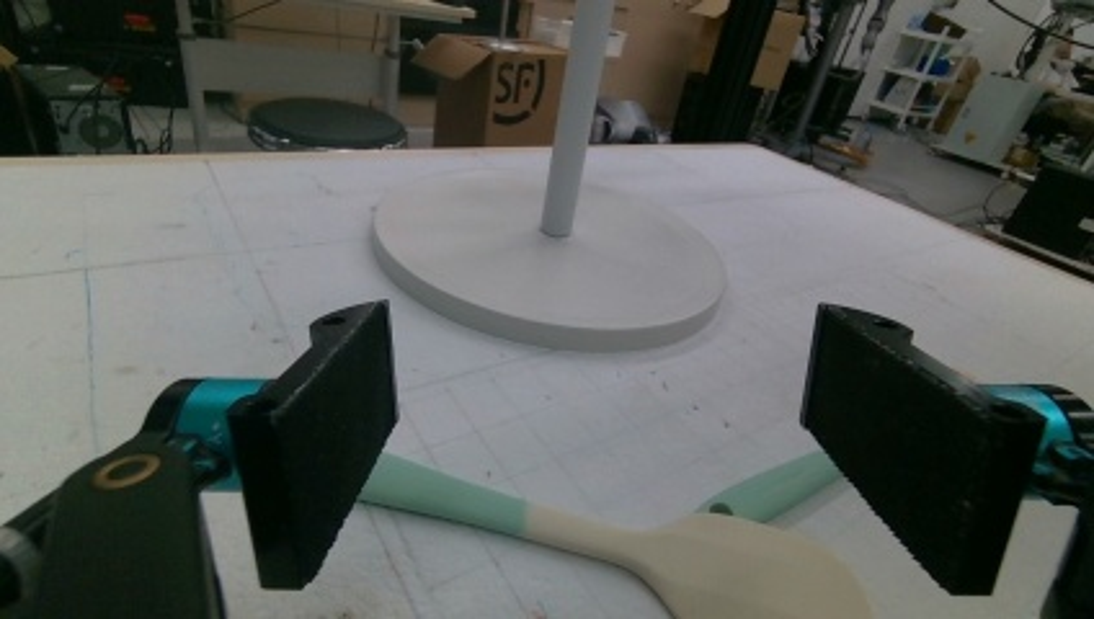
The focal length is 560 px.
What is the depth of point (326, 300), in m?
0.26
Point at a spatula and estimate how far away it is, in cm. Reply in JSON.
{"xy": [723, 566], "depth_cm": 16.7}
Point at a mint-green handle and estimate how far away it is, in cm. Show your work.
Position in the image: (772, 491)
Endpoints: (762, 475), (781, 514)
Size in pixels = sqrt((781 - 762)^2 + (514 - 475)^2) = 43 px
True size: about 1.4 cm
Depth = focal length * true size / size in pixels = 560 * 1.4 / 43 = 18.2 cm
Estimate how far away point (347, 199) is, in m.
0.35
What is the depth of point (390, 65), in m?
1.82
